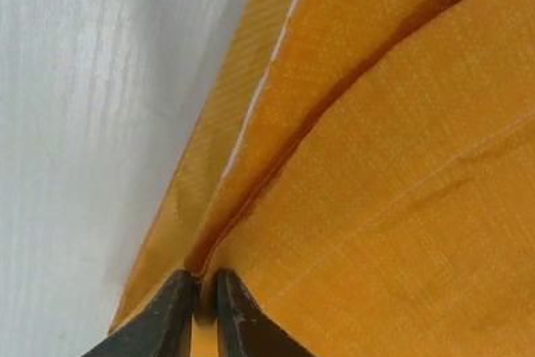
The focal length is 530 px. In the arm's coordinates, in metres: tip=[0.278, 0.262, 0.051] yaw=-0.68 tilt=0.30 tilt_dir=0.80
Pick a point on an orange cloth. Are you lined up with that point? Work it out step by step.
Orange cloth: pixel (425, 207)
Where the gripper would land: (201, 230)
Gap right in the image ≈ 0.074 m
Gap up in the image ≈ 0.004 m
Image right, in the arm's axes = (cos(yaw), sin(yaw)) = (cos(-0.68), sin(-0.68)) = (0.778, -0.629)
Image up, in the arm's axes = (-sin(yaw), cos(yaw)) = (0.629, 0.778)
Move = gap right * image right + gap up * image up = 0.074 * (0.778, -0.629) + 0.004 * (0.629, 0.778) = (0.060, -0.043) m
Goal = tip + move = (0.278, 0.262) + (0.060, -0.043) = (0.338, 0.219) m
Length of the move = sqrt(0.060^2 + (-0.043)^2) = 0.074 m
Lined up (within 0.02 m)? 0.074 >= 0.02, so no
